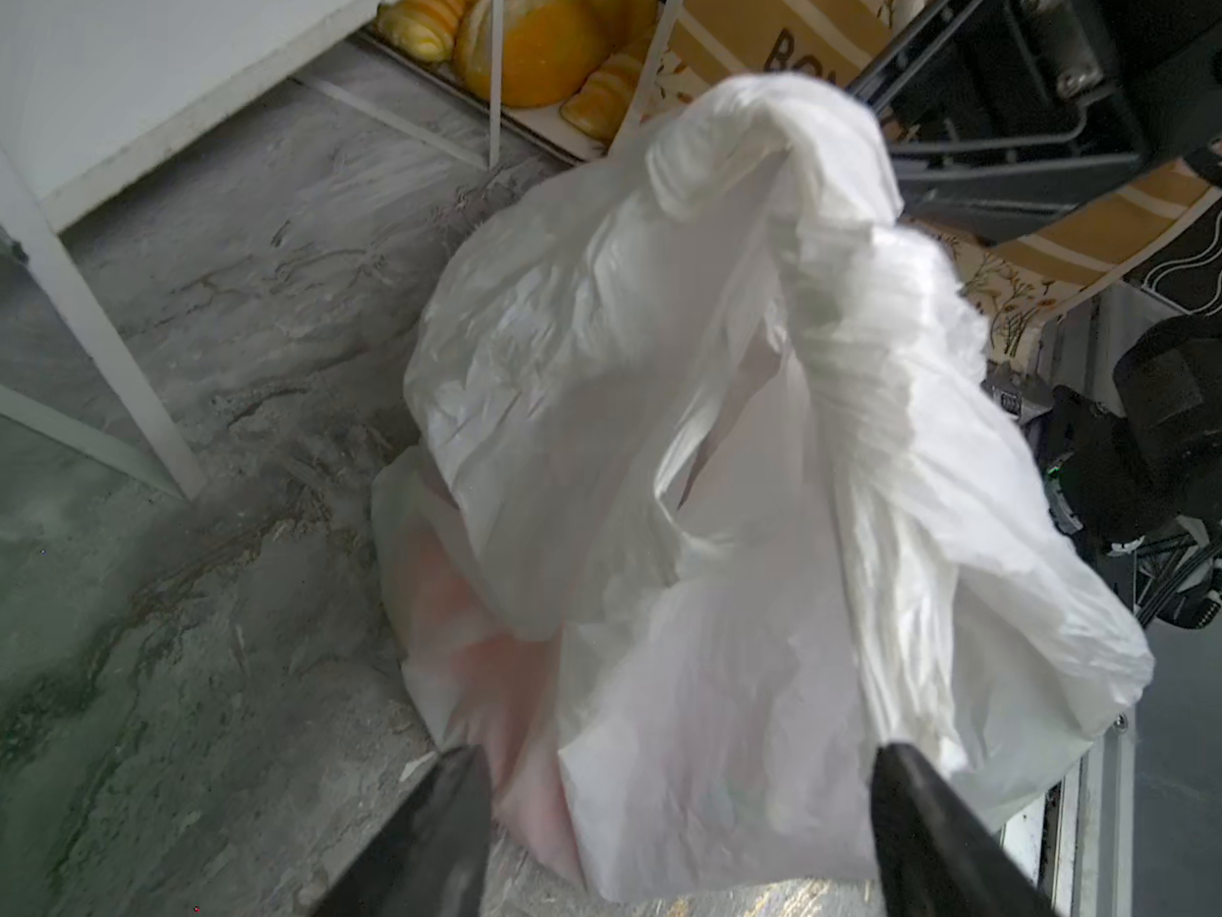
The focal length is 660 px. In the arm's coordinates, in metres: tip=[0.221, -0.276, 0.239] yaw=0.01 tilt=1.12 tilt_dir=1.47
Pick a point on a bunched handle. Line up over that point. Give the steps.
Bunched handle: at (779, 142)
Where the gripper would land: (552, 889)
Offset right in the image ≈ 0.008 m
Offset up in the image ≈ 0.087 m
Image right, in the arm's axes = (cos(yaw), sin(yaw)) = (cos(0.01), sin(0.01)) = (1.000, 0.010)
Image up, in the arm's axes = (-sin(yaw), cos(yaw)) = (-0.010, 1.000)
Move = offset right × image right + offset up × image up = 0.008 × (1.000, 0.010) + 0.087 × (-0.010, 1.000) = (0.007, 0.087) m
New position = tip + move = (0.221, -0.276) + (0.007, 0.087) = (0.228, -0.189) m
Distance to move = √(0.007² + 0.087²) = 0.087 m
Lined up already (within 0.02 m)? 0.087 ≥ 0.02, so no
